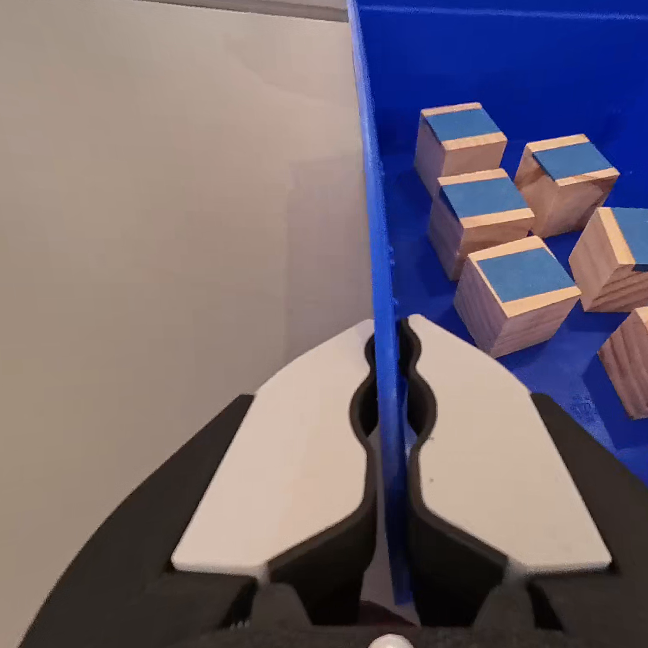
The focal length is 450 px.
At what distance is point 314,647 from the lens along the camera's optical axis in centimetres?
4.9

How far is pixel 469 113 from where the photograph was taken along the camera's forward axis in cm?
26.1

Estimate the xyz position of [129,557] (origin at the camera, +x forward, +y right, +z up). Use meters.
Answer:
(0.067, -0.027, -0.034)

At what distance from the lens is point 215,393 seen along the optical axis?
0.218 meters

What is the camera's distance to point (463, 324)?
225 mm

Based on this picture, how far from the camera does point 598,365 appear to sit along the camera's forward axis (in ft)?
0.672

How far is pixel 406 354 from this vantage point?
0.115 meters

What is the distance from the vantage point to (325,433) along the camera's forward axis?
85mm

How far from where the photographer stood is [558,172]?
0.231 m

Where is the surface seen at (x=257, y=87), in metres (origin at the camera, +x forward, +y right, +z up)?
(0.372, -0.046, 0.179)

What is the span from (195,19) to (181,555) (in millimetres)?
484

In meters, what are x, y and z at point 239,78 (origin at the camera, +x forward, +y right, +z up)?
(0.380, -0.061, 0.189)

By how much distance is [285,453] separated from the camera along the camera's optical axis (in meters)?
0.081
